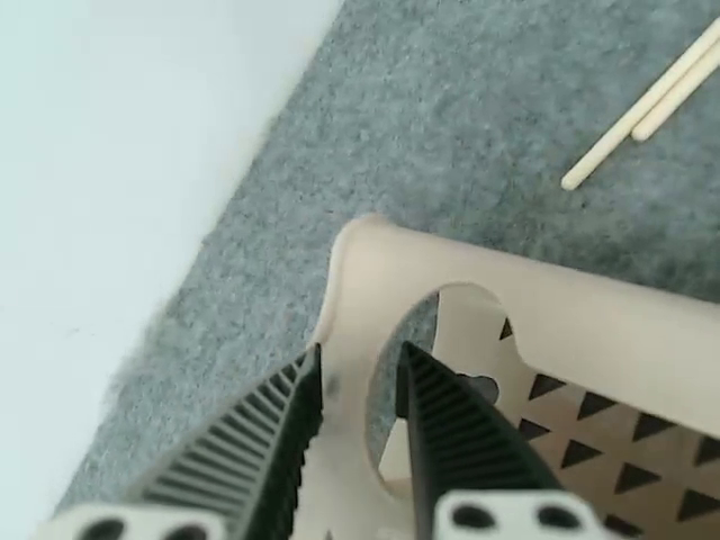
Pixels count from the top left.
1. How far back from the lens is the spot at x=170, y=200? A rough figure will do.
26 cm
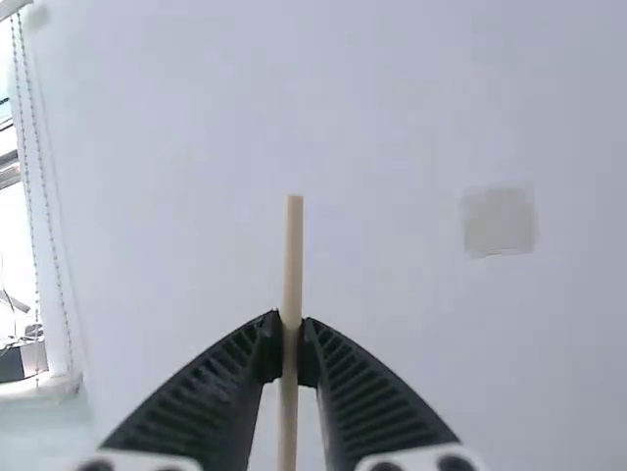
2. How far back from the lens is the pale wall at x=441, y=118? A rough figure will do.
39 cm
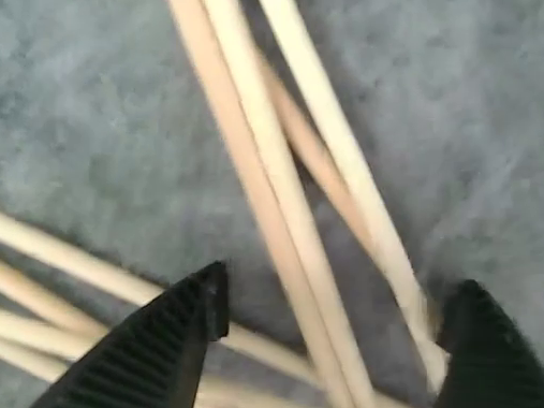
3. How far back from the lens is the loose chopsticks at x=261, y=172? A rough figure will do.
12 cm
